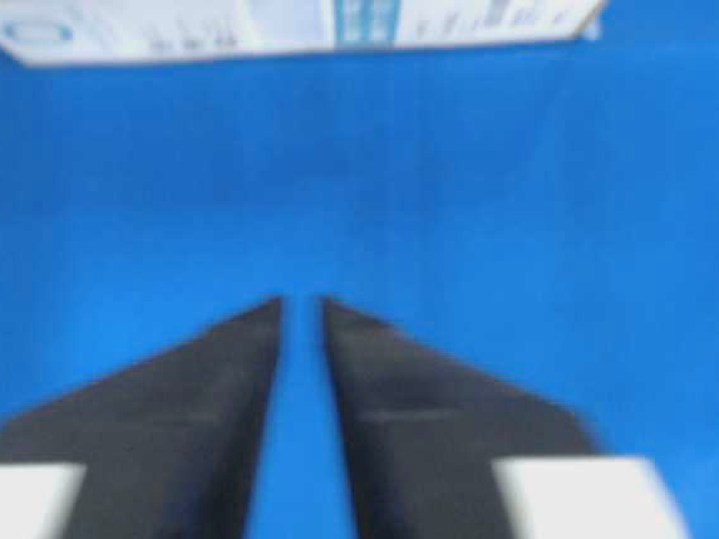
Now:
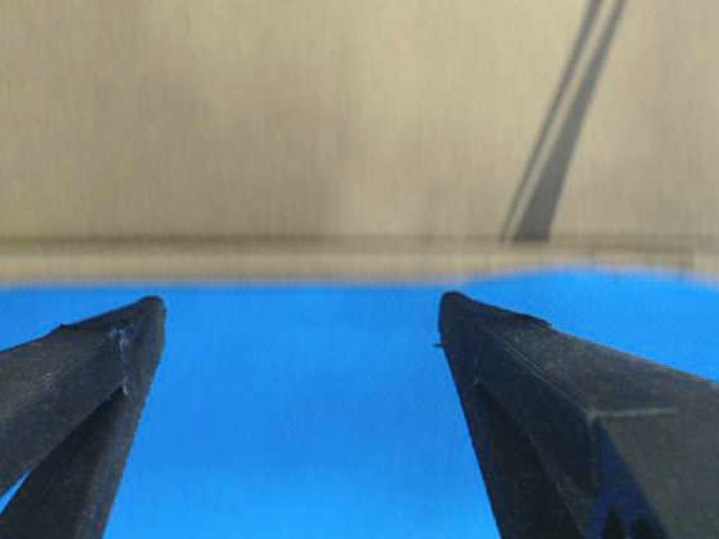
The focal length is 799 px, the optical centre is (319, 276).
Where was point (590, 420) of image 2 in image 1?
on the gripper
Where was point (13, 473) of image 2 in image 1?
on the gripper
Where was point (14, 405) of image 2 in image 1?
on the gripper
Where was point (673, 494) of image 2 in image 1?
on the gripper
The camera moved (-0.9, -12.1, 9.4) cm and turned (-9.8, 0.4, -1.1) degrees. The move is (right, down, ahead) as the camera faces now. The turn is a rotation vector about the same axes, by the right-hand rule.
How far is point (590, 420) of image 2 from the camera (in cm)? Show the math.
In image 1: it moves with the camera, so can't triangulate
Depth ≈ 8.7 cm
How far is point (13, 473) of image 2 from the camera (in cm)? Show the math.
In image 1: it moves with the camera, so can't triangulate
Depth ≈ 9.2 cm
